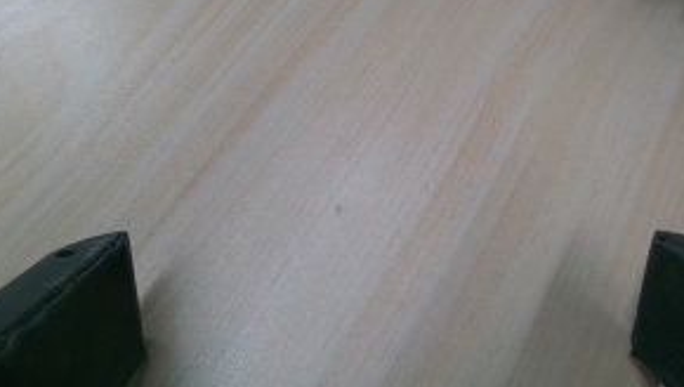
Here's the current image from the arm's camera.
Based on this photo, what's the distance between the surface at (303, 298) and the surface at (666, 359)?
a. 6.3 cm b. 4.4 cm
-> a
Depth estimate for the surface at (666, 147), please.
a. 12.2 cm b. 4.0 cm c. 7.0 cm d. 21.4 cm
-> a
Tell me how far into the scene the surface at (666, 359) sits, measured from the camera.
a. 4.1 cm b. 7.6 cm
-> b
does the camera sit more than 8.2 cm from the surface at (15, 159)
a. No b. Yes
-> b
